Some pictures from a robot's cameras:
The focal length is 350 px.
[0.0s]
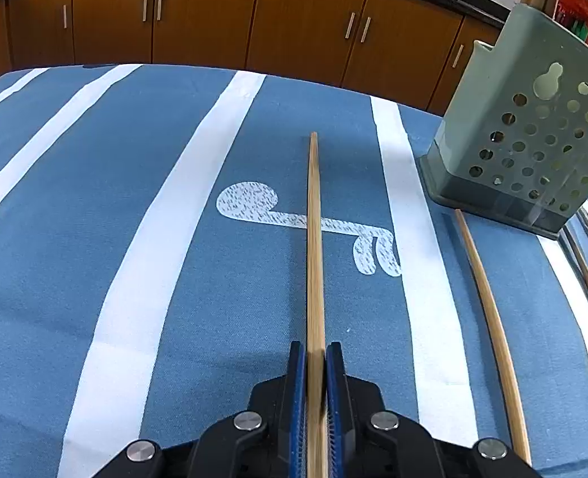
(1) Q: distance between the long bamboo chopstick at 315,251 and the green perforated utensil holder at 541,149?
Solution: approx. 160 mm
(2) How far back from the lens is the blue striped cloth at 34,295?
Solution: approx. 121 mm
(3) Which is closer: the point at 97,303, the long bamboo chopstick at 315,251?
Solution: the point at 97,303
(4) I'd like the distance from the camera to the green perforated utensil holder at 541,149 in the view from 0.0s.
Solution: approx. 174 mm
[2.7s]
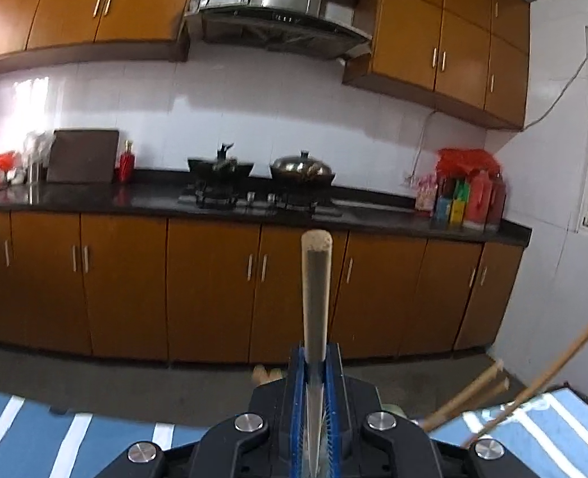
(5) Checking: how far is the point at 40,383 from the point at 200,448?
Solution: approx. 1645 mm
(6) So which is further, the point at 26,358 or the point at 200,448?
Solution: the point at 26,358
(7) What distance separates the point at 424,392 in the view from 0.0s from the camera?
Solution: approx. 123 mm
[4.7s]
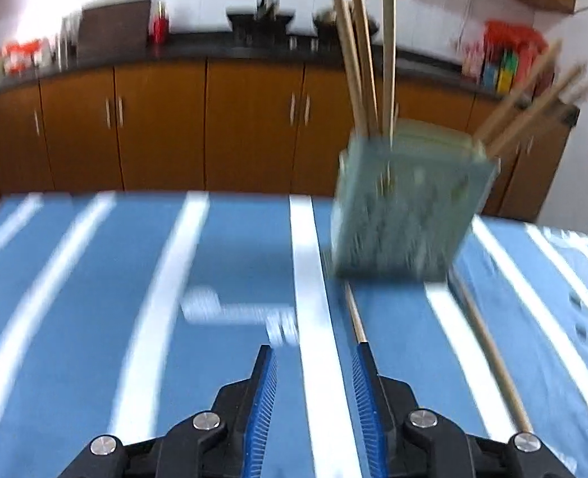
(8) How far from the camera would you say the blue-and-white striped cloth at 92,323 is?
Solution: approx. 250 mm
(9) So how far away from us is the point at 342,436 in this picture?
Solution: approx. 197 mm
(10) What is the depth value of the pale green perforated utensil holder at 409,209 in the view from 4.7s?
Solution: approx. 279 mm
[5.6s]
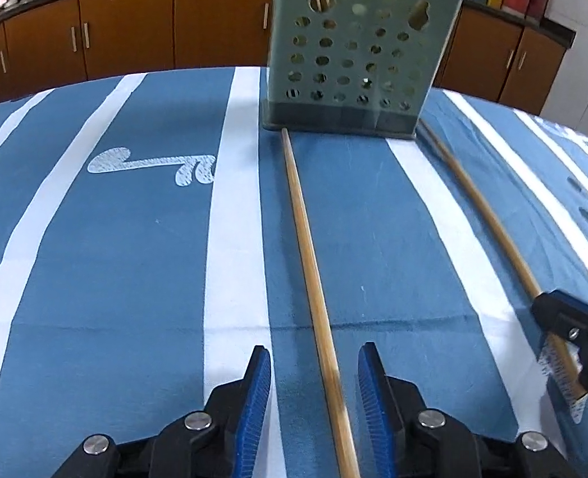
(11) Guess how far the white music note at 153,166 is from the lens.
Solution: approx. 217 mm
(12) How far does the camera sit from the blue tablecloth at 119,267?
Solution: approx. 157 mm
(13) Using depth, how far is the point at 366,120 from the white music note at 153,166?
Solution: approx. 164 mm
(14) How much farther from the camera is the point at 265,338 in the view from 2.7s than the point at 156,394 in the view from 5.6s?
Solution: 1408 mm
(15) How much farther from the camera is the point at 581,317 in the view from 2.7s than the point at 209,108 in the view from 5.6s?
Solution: 1015 mm
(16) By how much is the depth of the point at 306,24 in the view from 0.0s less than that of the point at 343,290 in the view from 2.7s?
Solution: 465 mm
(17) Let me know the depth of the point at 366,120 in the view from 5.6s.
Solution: approx. 262 mm
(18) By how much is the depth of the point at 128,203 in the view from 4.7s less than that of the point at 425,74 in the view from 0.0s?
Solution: 781 mm
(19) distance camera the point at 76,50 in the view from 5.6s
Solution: approx. 1016 mm
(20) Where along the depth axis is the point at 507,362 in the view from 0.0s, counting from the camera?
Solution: approx. 132 mm
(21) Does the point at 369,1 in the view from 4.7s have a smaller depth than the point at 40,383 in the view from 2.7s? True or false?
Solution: false
